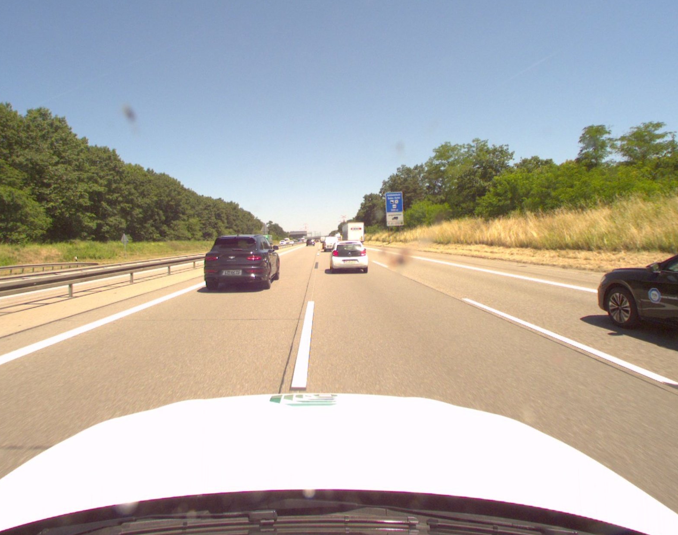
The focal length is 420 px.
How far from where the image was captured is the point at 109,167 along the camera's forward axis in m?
72.5

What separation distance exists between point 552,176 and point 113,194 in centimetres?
7131

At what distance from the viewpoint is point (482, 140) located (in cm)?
7066

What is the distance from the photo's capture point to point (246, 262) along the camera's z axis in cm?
1022

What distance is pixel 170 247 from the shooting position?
76.6m

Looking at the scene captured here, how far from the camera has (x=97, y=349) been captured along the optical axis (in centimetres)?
563

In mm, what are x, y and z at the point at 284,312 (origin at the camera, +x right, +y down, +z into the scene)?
(-1143, 896, 8565)

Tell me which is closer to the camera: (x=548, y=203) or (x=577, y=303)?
(x=577, y=303)

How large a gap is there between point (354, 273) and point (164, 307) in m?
9.46

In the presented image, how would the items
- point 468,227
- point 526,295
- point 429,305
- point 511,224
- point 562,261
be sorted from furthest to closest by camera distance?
point 468,227 → point 511,224 → point 562,261 → point 526,295 → point 429,305

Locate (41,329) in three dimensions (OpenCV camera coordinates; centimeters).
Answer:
(-536, 112, 711)

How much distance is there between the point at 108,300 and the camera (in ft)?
35.0

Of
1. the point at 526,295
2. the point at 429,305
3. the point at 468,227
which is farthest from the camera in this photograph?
the point at 468,227

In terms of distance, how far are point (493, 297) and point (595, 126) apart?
120 feet

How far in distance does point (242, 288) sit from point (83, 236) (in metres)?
66.3

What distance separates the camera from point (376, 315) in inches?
321

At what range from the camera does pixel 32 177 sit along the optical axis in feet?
174

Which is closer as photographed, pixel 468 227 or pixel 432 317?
pixel 432 317

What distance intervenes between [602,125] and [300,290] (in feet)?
127

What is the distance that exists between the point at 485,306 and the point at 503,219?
89.2 ft

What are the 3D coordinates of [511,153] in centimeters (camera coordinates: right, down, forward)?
(2138, -1431, 5386)

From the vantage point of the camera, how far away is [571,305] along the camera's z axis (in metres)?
9.25

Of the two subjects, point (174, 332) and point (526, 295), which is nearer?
point (174, 332)
